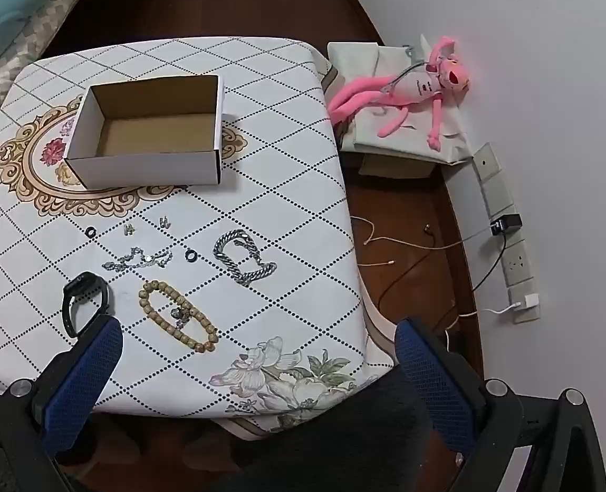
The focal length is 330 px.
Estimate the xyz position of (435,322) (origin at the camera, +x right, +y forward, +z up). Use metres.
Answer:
(0.370, 0.833, -0.213)

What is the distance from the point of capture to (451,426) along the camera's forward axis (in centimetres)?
7.3

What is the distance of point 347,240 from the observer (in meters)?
0.38

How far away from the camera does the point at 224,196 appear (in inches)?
14.41

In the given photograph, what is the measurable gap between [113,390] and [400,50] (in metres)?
1.09

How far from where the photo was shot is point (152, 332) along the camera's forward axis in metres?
0.30

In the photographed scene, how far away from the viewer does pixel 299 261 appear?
0.36 metres

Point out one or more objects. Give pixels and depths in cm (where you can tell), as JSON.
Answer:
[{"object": "heavy silver chain", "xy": [243, 259]}, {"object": "thin silver chain", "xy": [137, 259]}, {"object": "black smart band", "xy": [85, 302]}, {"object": "worktop", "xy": [288, 194], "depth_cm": 38.3}, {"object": "open cardboard box", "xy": [151, 130], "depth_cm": 37.3}, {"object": "beaded bracelet", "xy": [177, 315]}]

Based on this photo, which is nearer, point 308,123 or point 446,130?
point 308,123

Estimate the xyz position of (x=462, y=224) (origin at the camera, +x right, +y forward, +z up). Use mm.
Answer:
(449, 830, 54)

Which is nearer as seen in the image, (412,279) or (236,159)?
(236,159)

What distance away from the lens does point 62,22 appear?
496 mm

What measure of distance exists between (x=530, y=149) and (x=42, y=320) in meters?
0.89

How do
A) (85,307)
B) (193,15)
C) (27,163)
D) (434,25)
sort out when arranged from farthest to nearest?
(193,15) → (434,25) → (27,163) → (85,307)

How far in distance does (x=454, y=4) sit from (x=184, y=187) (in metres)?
0.87

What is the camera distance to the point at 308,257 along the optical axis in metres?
0.36

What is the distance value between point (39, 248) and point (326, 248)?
34.7cm

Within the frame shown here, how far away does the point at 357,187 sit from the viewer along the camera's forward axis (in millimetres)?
913
